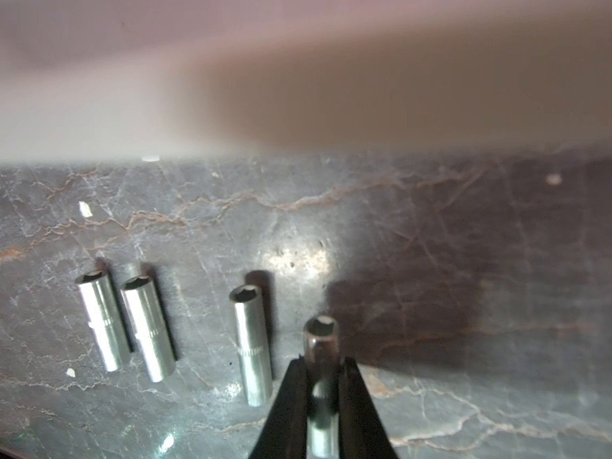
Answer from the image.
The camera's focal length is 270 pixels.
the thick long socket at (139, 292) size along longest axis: 4.8 centimetres
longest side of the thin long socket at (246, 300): 5.0 centimetres
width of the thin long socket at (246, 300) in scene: 1.1 centimetres
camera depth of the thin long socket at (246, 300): 9.8 centimetres
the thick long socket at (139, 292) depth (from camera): 11.3 centimetres
